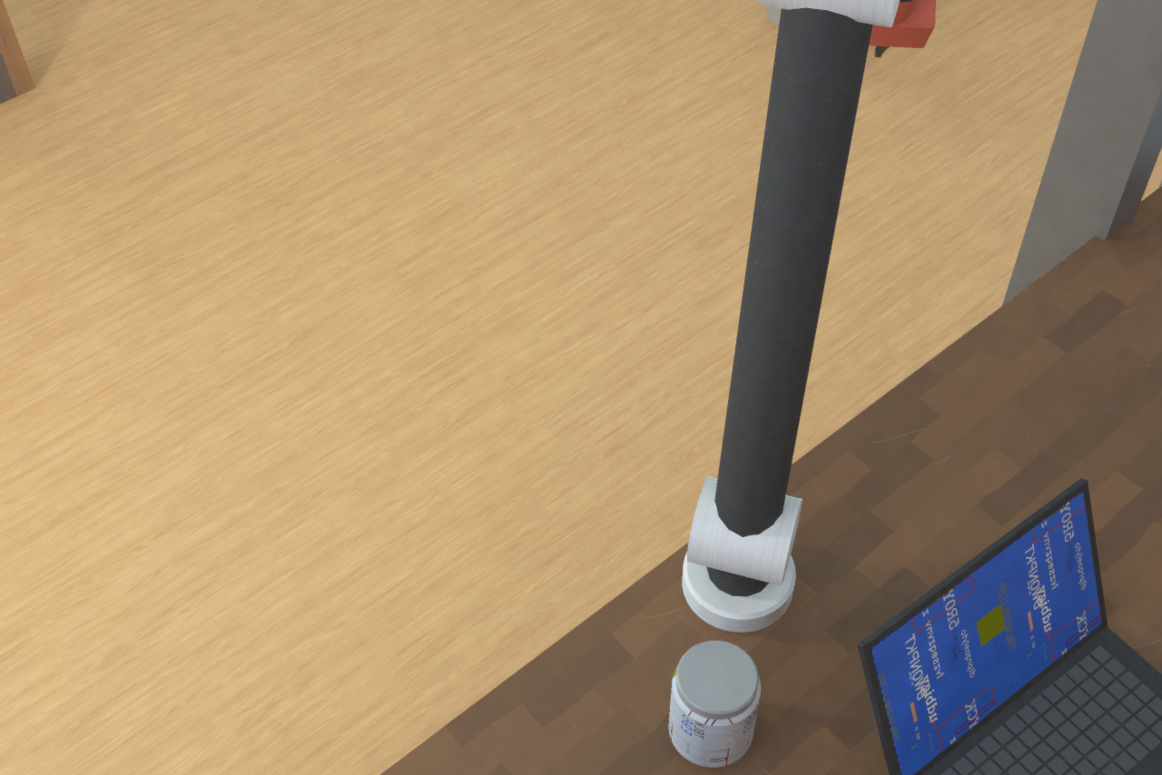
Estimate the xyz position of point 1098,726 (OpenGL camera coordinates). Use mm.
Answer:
(530, -347, -1482)

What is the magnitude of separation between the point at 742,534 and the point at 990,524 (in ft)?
1.16

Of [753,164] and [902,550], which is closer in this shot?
[902,550]

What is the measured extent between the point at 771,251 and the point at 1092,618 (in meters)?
0.61

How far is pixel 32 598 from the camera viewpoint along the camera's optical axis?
2.45 m

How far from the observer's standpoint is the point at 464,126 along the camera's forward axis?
3.23m

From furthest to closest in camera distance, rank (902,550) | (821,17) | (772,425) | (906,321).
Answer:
1. (906,321)
2. (902,550)
3. (772,425)
4. (821,17)

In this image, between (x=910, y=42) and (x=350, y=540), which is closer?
(x=910, y=42)

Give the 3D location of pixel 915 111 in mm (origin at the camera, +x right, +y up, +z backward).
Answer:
(750, 619, -3244)

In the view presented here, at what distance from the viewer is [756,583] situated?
1.55m

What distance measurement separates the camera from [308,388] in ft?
8.99

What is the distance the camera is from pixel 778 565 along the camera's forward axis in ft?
4.85

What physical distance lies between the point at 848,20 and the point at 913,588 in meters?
0.74

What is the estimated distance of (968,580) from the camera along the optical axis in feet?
4.61

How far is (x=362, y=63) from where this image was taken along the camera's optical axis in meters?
3.37

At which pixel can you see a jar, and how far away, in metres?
[713, 703], 1.388 metres

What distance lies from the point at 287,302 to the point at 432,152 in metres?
0.52

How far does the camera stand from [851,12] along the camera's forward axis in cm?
106.5
